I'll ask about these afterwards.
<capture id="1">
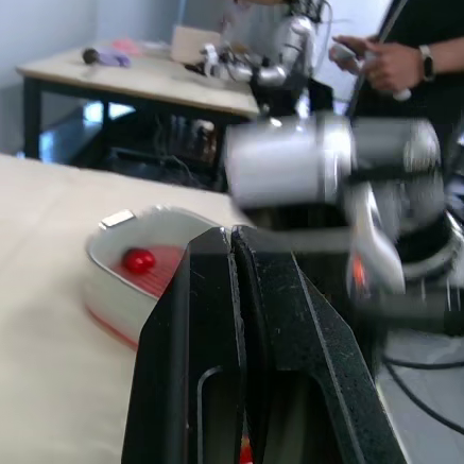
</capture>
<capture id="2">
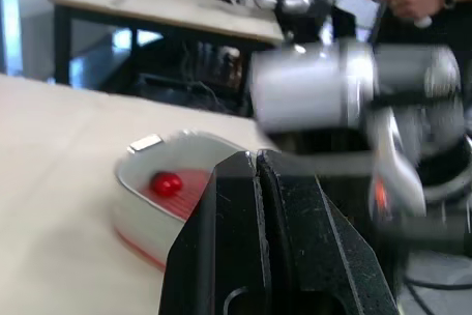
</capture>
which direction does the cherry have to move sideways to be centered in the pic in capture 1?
Right

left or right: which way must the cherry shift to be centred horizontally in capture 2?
Right

